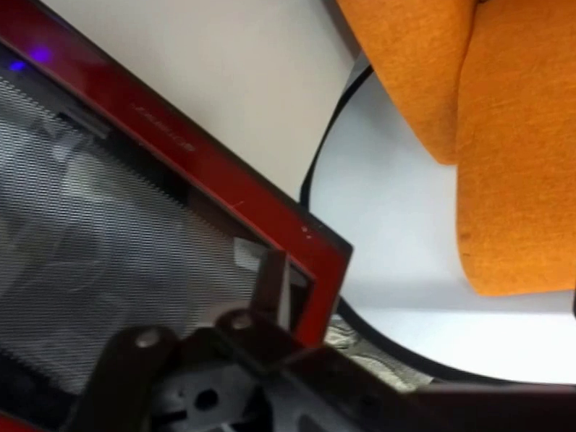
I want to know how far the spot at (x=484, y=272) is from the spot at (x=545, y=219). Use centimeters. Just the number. 12.1
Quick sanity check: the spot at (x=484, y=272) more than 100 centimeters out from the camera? nope
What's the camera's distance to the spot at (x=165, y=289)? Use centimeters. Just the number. 37.9
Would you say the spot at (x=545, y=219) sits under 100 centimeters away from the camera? yep
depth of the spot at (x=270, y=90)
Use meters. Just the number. 0.746
